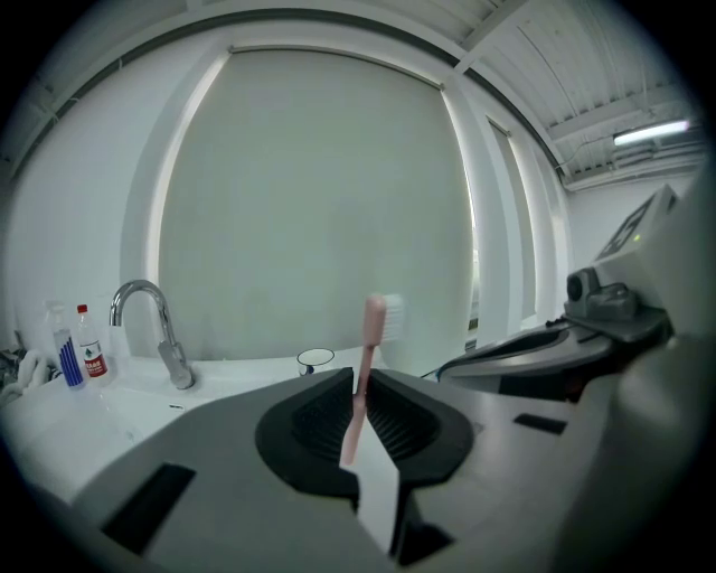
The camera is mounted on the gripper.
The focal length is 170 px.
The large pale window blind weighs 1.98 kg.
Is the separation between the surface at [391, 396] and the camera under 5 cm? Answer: No
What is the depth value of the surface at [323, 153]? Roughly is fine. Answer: 58 cm
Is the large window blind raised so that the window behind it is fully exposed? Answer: No, it is lowered.
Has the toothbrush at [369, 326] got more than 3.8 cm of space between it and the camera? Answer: Yes
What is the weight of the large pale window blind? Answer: The large pale window blind weighs 1.98 kg.
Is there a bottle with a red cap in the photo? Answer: Yes, there is.
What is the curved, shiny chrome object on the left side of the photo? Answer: A faucet.
